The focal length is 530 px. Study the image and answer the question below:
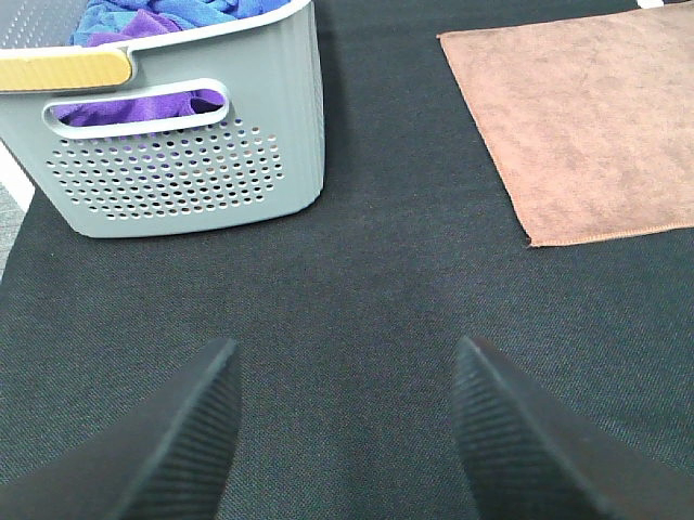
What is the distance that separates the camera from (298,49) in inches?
14.43

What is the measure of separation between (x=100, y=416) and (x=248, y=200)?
7.56 inches

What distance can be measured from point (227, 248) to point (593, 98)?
0.402 metres

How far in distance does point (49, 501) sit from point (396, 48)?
636mm

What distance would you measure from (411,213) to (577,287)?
0.478 ft

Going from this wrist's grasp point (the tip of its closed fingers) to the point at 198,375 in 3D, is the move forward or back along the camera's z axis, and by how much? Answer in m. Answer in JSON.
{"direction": "back", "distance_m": 0.023}

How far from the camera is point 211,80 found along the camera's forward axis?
0.353m

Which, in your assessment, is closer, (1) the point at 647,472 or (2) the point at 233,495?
(1) the point at 647,472

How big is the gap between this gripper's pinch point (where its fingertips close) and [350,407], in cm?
25.8

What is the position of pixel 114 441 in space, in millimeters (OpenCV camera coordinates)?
(-33, 29, 77)

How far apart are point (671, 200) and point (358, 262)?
0.904ft

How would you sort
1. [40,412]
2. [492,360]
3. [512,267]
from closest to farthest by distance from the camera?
[492,360] → [40,412] → [512,267]

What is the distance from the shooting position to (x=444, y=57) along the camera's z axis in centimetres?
61.9

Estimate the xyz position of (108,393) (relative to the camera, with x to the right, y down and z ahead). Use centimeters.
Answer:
(-16.7, 11.1, 38.1)

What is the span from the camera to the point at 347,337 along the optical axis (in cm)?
39.8

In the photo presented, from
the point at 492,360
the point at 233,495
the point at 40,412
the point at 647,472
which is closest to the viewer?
the point at 647,472

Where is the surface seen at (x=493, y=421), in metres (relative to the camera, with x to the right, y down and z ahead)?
(0.027, 0.034, 0.099)

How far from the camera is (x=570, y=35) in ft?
2.073

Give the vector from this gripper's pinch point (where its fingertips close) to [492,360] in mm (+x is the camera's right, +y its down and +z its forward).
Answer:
(29, -8, -16)

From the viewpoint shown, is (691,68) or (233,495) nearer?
(233,495)

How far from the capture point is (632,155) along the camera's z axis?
501 mm

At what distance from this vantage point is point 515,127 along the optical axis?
53.7 centimetres

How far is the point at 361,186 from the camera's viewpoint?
49.6 centimetres

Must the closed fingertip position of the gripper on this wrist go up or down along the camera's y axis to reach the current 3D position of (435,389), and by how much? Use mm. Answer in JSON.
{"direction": "down", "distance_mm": 74}

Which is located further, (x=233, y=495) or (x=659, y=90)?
(x=659, y=90)

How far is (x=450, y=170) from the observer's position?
50.3cm

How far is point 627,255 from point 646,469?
407mm
